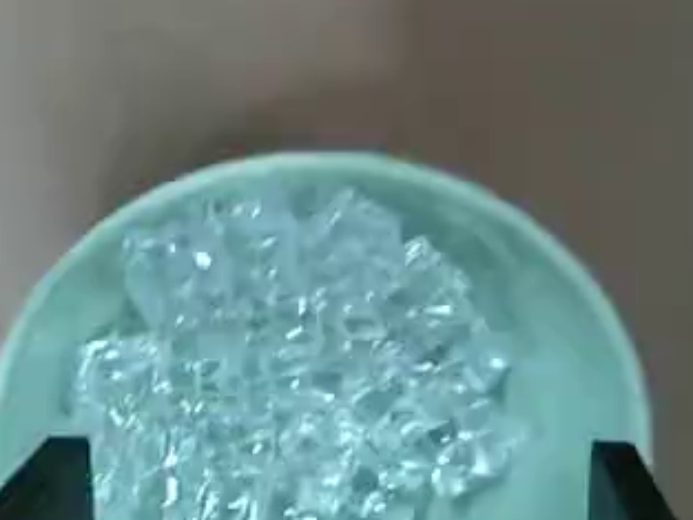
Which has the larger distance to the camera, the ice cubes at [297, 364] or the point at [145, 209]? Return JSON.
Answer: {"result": "ice cubes at [297, 364]"}
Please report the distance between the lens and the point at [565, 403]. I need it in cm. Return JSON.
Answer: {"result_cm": 19.4}
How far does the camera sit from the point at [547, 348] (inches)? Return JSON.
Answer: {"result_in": 7.6}
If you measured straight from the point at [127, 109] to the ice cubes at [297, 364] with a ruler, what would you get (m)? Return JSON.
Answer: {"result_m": 0.074}
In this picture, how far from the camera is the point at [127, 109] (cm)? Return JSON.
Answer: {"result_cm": 20.9}
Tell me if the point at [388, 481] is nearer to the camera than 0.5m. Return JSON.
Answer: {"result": true}
